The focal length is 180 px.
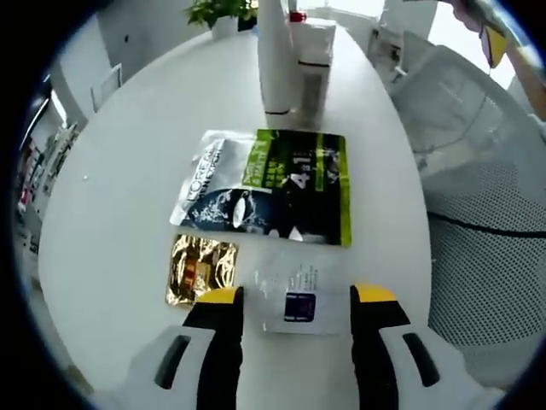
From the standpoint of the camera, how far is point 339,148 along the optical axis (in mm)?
175

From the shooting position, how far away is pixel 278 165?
6.45 inches

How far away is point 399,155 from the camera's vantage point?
0.18 meters

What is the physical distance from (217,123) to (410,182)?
0.789ft

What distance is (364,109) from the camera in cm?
21.2

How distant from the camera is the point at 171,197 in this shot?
156mm

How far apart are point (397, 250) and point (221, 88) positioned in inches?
13.36

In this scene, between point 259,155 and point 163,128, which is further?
point 163,128

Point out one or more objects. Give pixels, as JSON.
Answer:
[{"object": "clear sachet", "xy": [298, 290]}, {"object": "white table", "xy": [128, 154]}]

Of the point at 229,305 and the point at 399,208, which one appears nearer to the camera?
the point at 229,305

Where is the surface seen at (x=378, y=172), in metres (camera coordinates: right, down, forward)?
(0.090, -0.038, 0.167)

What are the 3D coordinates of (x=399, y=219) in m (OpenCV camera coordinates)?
(0.102, 0.008, 0.147)

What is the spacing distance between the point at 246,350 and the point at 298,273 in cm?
7.6

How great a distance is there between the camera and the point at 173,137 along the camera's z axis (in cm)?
19.4

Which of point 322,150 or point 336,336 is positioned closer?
point 336,336

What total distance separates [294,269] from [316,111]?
15.0 centimetres

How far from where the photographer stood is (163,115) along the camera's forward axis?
22.2 centimetres

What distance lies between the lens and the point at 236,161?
0.548ft
